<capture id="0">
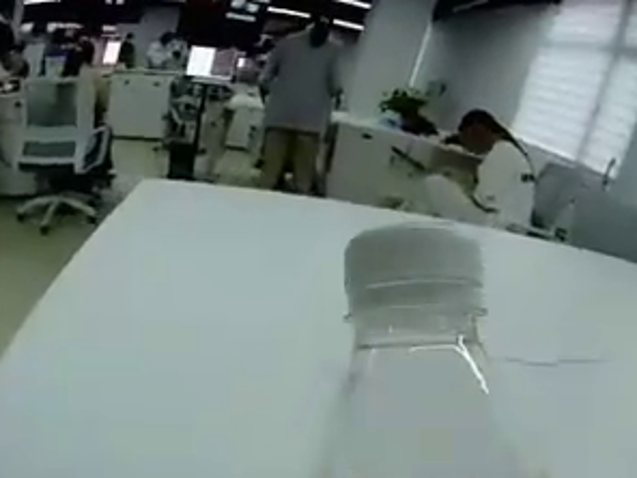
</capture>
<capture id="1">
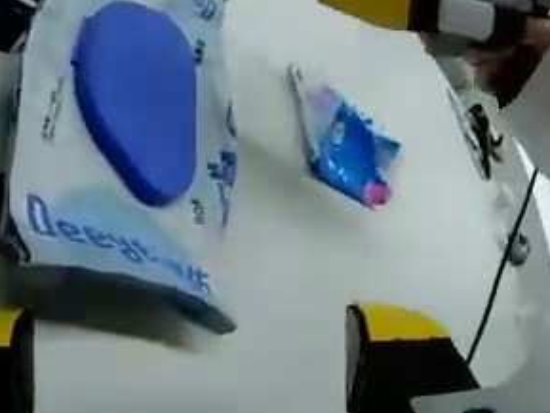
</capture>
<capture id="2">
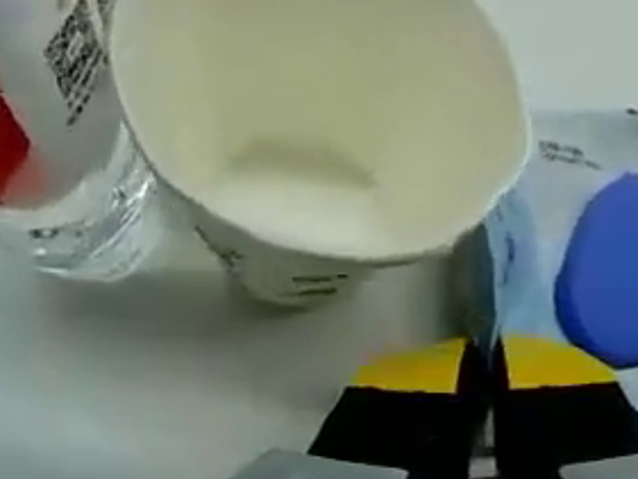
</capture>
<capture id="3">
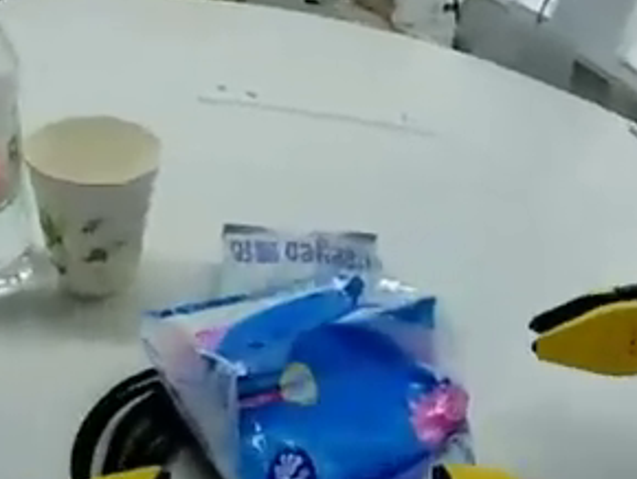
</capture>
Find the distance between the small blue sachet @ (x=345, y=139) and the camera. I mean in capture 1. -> Close to 1.2 ft.
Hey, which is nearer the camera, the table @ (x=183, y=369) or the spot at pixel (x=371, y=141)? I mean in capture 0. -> Should be the table @ (x=183, y=369).
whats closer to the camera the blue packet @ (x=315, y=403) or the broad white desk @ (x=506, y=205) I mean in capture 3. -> The blue packet, by the look of it.
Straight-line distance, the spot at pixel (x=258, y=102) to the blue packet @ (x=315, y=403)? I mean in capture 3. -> roughly 1.3 ft
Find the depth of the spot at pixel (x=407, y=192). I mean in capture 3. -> Approximately 1.4 ft.
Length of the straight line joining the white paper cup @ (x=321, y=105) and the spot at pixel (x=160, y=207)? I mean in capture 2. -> I get 0.2 ft.
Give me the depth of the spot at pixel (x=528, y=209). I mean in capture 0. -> Close to 7.3 ft.
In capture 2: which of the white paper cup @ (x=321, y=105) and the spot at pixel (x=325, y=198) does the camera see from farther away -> The spot at pixel (x=325, y=198) is further away.
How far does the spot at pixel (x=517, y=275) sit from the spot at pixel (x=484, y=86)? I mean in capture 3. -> About 2.1 ft, straight-line.
